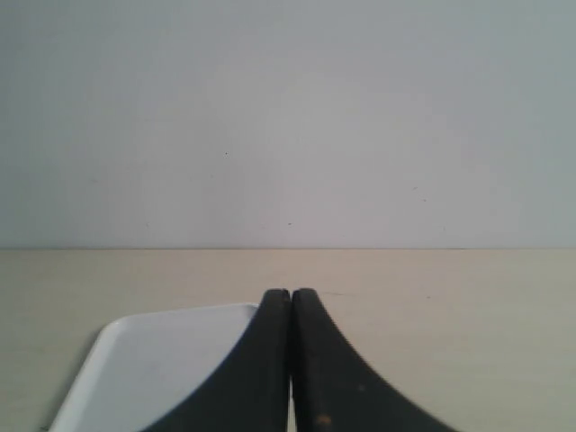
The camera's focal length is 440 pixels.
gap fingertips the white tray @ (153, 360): 41.7 cm
